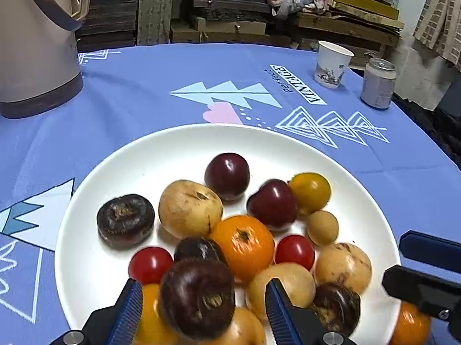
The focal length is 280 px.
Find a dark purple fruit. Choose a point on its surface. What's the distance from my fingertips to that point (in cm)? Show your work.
Where the fingertips would meet: pixel (204, 286), depth ~ 13.1 cm
Dark purple fruit: pixel (197, 298), depth ~ 12.6 cm
Ahead = object depth - fingertip depth = 12.6 - 13.1 = -0.5 cm
Right of the fingertips ~ -0.3 cm
Down from the fingertips ~ 0.4 cm
Distance = sqrt(ahead**2 + right**2 + down**2) = sqrt((-0.5)**2 + (-0.3)**2 + 0.4**2) = 0.7 cm
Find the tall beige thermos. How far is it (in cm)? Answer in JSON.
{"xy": [27, 23], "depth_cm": 25.2}
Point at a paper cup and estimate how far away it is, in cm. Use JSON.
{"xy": [333, 64], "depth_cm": 43.4}
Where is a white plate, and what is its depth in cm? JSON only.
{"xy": [95, 268], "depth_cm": 18.4}
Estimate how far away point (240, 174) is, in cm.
22.1
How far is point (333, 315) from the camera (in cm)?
14.8
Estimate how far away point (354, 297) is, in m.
0.150
